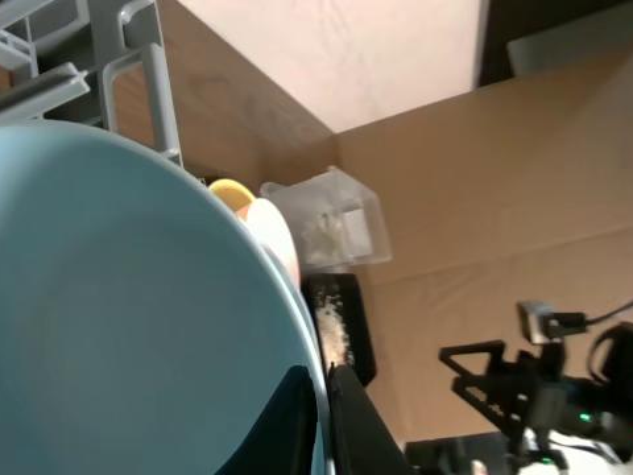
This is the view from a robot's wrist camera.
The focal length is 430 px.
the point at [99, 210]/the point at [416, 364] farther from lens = point at [416, 364]
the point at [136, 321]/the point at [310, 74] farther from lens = point at [310, 74]
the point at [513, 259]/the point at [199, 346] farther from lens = point at [513, 259]
